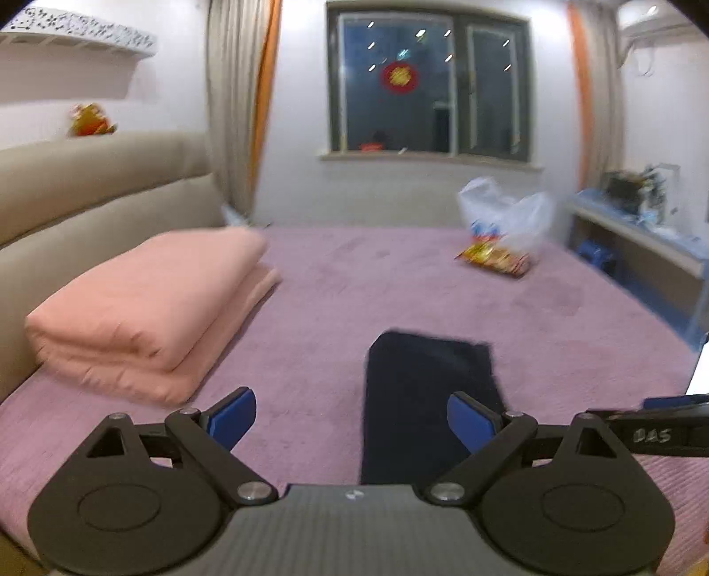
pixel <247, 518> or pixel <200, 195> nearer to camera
Pixel <247, 518>.

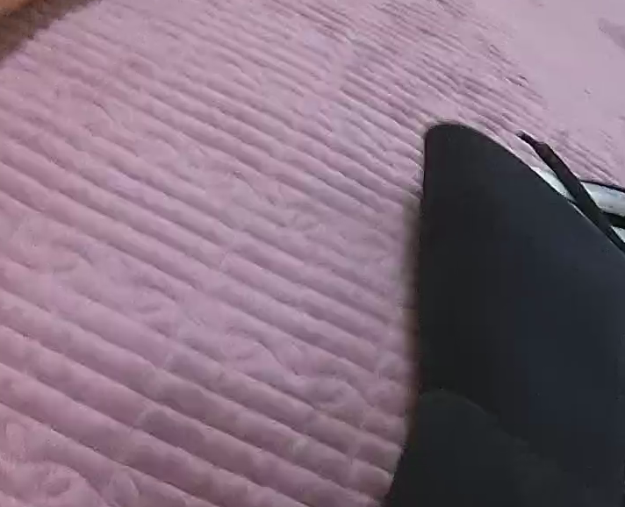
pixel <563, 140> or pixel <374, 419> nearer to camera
Pixel <374, 419>.

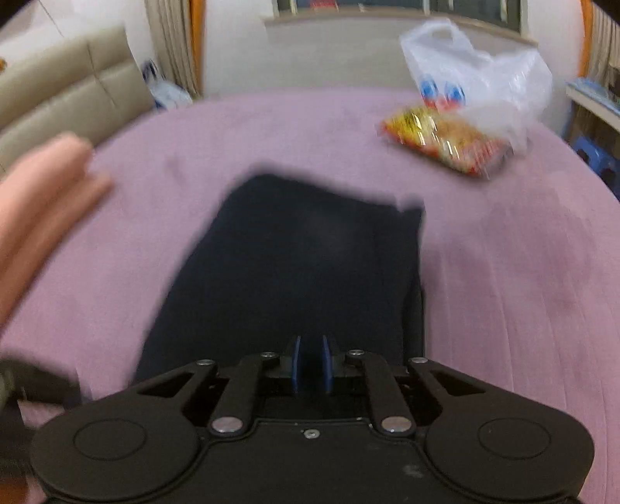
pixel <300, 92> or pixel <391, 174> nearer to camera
Pixel <391, 174>.

